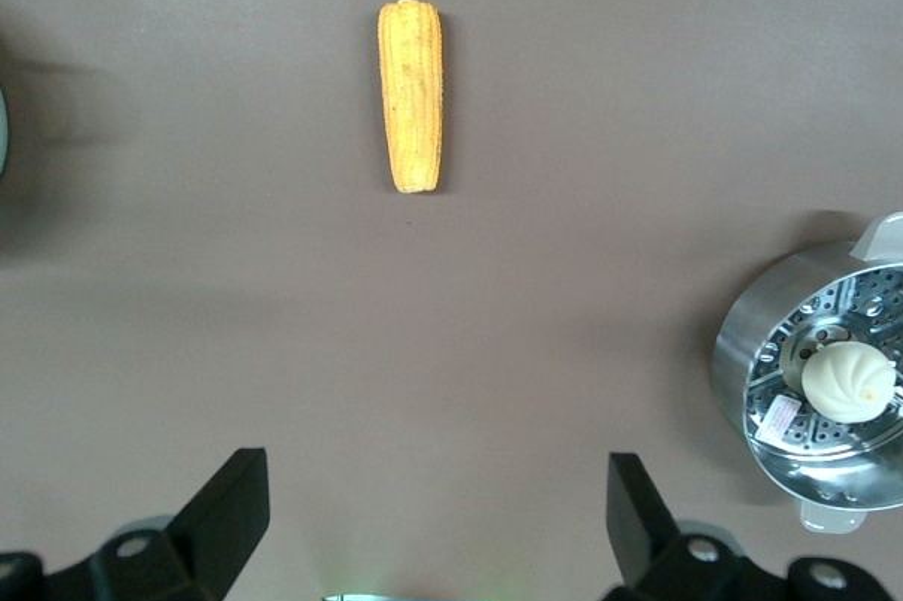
For the tool tip to get to the corn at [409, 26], move it four centimetres to the left, twenty centimetres up and thirty-one centimetres forward.
